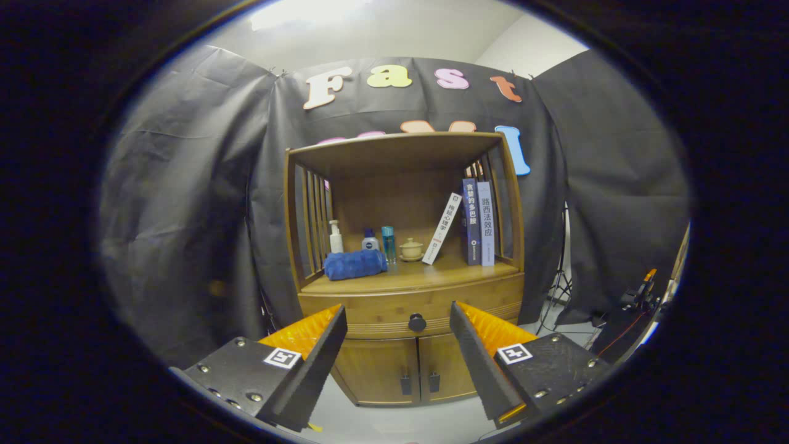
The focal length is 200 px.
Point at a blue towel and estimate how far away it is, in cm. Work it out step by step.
Pixel: (346, 266)
Opposite edges: (323, 267), (385, 261)
Apparent span = √((385 − 323)² + (267 − 261)²) = 62 px
Actual span ≈ 16.9 cm
Depth = focal length × actual span ÷ apparent span = 200 × 16.9 ÷ 62 = 54.5 cm
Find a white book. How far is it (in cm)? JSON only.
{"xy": [453, 204], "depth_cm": 58.3}
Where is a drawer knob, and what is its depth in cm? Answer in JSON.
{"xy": [417, 322], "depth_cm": 38.8}
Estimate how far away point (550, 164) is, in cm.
83.4
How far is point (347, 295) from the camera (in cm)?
40.8
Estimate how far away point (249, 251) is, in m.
0.662
